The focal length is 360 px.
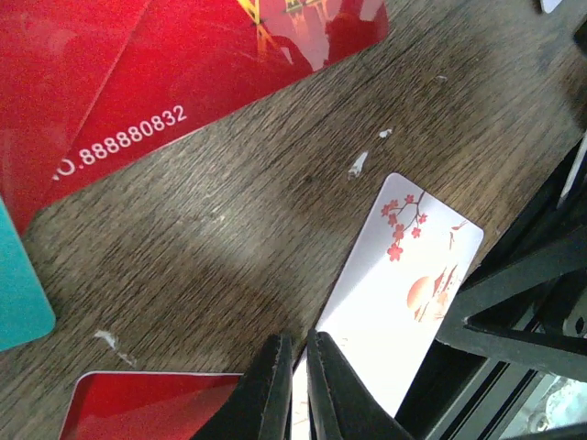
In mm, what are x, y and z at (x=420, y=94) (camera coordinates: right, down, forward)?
(33, -34, 95)

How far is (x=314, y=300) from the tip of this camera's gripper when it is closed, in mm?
15

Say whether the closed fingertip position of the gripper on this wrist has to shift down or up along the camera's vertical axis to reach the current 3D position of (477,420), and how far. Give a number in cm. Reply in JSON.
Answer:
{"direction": "down", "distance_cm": 5.5}

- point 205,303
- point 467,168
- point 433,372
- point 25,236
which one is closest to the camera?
point 25,236

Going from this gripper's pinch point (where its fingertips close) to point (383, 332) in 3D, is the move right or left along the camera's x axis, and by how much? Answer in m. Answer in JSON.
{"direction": "right", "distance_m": 0.027}

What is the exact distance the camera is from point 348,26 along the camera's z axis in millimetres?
79

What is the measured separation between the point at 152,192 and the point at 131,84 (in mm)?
20

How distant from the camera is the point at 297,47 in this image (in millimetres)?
75

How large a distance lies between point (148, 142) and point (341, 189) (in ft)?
0.154

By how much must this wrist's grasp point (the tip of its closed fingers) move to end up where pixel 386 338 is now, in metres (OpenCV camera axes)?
(0.028, 0.003, 0.021)

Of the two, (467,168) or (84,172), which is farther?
(467,168)

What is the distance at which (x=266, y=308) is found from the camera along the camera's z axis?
3.57 inches

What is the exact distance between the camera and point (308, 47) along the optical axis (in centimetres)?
7.6

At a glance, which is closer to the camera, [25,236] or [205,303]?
[25,236]

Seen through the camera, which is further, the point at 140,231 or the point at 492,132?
the point at 492,132

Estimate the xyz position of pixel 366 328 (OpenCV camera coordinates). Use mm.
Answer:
(21, 32, 110)

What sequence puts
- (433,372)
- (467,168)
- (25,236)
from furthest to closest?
(433,372) > (467,168) > (25,236)

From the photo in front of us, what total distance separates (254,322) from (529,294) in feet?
0.434

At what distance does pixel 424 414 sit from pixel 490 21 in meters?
0.144

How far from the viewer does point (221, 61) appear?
0.069 meters

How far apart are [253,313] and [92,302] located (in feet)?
0.118

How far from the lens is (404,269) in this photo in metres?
0.111

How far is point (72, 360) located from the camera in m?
0.071

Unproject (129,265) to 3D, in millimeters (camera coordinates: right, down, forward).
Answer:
(-33, 8, 71)

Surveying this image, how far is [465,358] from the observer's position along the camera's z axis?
15.2 centimetres

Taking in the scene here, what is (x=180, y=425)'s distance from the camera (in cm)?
8.8

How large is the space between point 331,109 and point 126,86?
44 millimetres
